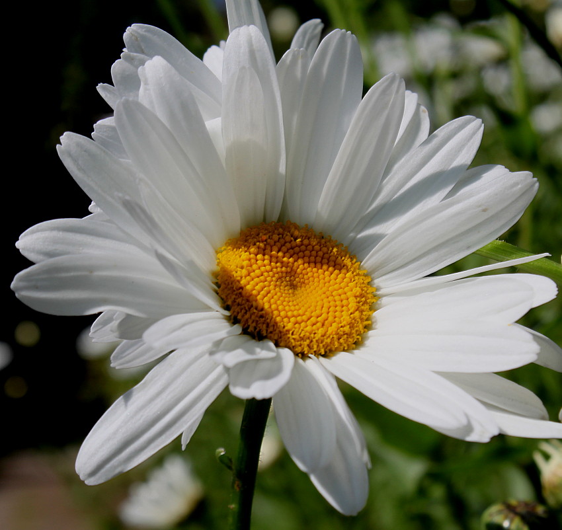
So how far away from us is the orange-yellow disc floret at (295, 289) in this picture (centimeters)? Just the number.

14.6

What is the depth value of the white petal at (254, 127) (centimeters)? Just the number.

13.6

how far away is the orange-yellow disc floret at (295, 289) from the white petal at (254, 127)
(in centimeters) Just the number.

2.7

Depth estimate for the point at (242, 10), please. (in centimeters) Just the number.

13.9

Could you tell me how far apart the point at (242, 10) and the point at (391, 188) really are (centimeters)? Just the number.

3.6

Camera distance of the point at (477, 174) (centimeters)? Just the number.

13.8

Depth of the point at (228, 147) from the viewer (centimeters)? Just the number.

13.7

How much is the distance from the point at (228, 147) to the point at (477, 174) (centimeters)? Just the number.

3.7

